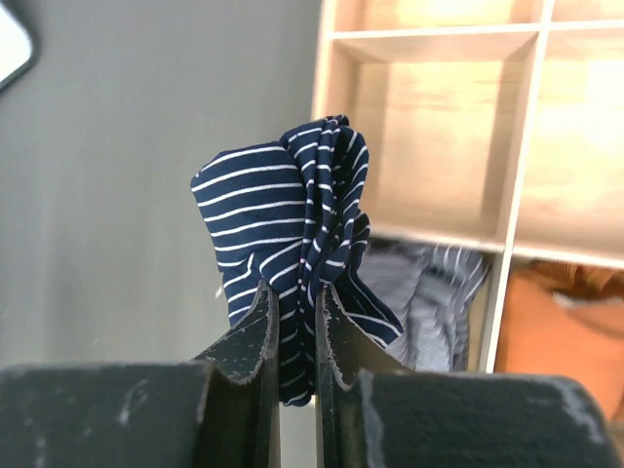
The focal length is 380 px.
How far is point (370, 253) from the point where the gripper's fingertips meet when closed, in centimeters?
7.6

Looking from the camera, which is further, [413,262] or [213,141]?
[213,141]

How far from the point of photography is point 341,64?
233 mm

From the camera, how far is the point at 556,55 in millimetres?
211

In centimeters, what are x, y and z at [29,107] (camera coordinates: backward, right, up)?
(-36.8, -27.5, 12.6)

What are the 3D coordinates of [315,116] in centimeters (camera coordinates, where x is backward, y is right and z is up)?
(-22.3, 0.2, 7.1)

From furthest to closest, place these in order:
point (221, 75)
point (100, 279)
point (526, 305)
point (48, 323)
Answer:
point (48, 323) → point (100, 279) → point (221, 75) → point (526, 305)

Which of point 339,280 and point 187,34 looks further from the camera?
point 187,34

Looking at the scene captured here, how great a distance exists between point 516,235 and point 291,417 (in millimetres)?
214

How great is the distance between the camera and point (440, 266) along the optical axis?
0.21 metres

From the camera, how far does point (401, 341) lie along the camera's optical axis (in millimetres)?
218

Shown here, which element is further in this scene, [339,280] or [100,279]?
[100,279]

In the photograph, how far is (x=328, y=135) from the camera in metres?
0.13

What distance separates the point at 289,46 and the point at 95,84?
0.19 meters

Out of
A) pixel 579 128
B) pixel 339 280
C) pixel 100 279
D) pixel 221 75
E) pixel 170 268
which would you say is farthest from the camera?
pixel 100 279

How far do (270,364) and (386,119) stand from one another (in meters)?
0.21

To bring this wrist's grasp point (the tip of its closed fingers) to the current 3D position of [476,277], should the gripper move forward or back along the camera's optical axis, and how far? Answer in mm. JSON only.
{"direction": "forward", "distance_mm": 61}

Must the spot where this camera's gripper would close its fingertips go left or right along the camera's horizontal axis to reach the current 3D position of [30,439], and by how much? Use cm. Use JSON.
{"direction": "left", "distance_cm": 1.9}

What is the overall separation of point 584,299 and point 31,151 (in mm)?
467

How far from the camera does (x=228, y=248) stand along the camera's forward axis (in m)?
0.14

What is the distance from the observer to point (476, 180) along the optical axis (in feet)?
0.78

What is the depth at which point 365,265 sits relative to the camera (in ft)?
0.70

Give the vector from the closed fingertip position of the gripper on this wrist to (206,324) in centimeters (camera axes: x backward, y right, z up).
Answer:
(-17.5, -8.6, -5.4)

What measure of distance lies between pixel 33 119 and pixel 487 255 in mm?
420

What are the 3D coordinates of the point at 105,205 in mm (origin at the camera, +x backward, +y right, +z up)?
(-348, -189, 29)

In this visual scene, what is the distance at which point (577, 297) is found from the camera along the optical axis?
191mm

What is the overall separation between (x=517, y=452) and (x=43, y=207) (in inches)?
17.68
